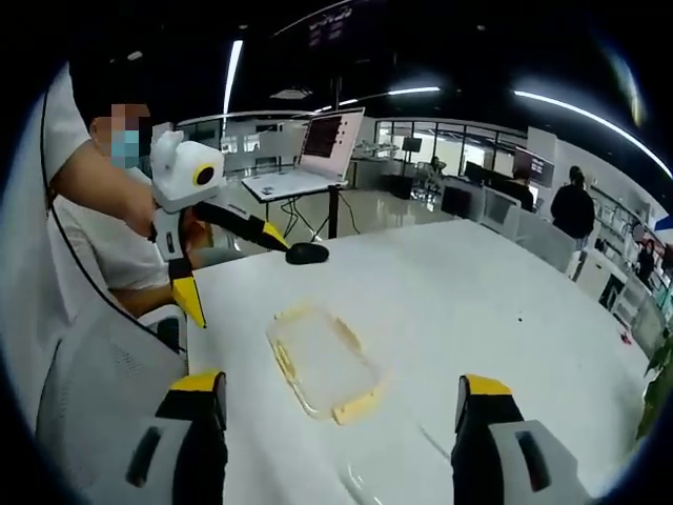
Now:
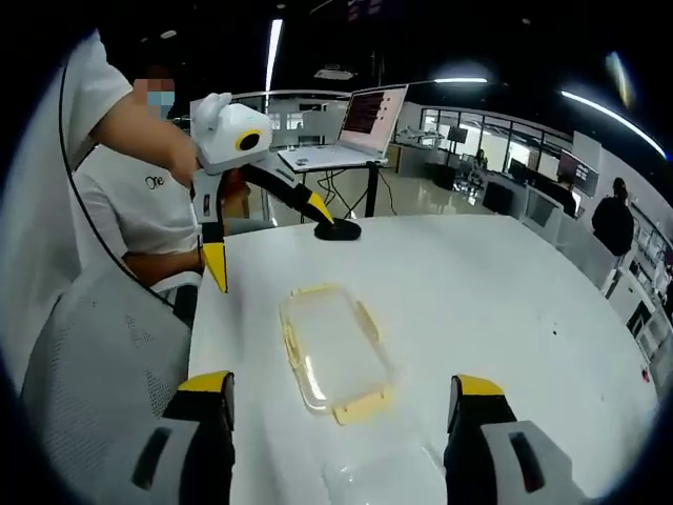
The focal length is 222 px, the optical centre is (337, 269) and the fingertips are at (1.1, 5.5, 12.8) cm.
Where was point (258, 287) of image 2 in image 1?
[238, 316]
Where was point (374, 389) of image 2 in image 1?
[364, 390]
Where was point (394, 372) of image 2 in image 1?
[380, 375]
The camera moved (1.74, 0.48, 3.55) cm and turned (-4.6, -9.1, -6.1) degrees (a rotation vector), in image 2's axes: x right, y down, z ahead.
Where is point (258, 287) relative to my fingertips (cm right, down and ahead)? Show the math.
Match in image 1: (238, 316)
Lens distortion: too large to triangulate
Depth by eye ≈ 33.9 cm
Right of the camera ≈ -12.7 cm
Down from the camera ≈ 2.9 cm
Offset = (right, down, depth) - fingertips = (-12.7, 2.9, 33.9) - (1.1, 5.5, 12.8) = (-13.8, -2.6, 21.1) cm
Between the fingers? no
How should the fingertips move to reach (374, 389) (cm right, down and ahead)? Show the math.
Match in image 1: (364, 390)
Lens distortion: too large to triangulate
Depth by eye ≈ 21.5 cm
Right of the camera ≈ 4.0 cm
Down from the camera ≈ 13.1 cm
Offset = (right, down, depth) - fingertips = (4.0, 13.1, 21.5) - (1.1, 5.5, 12.8) = (2.9, 7.6, 8.7) cm
Between the fingers? no
